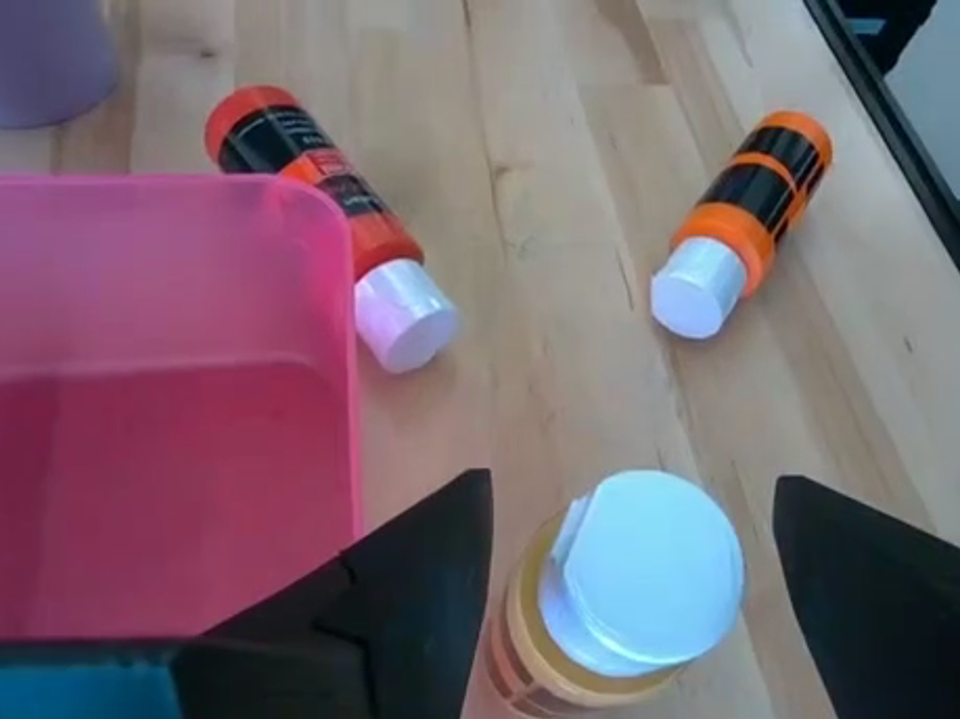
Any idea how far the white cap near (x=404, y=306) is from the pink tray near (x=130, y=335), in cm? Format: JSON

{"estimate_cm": 8}

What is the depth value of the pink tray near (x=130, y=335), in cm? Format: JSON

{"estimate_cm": 19}

